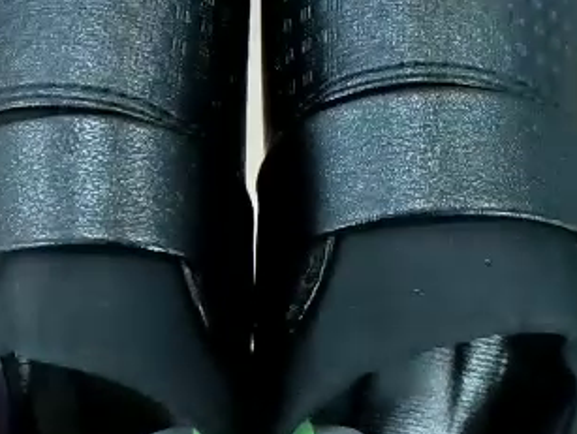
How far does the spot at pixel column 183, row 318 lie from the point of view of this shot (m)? The spot at pixel column 183, row 318 sits about 0.107 metres away.
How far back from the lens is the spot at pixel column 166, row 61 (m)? I'd say 0.113 metres.
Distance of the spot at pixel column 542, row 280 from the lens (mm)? Around 104 millimetres.
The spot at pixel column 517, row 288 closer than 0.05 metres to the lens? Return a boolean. False
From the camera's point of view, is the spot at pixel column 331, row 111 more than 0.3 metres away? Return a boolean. False
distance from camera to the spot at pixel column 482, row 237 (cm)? It's 10.3 centimetres away.
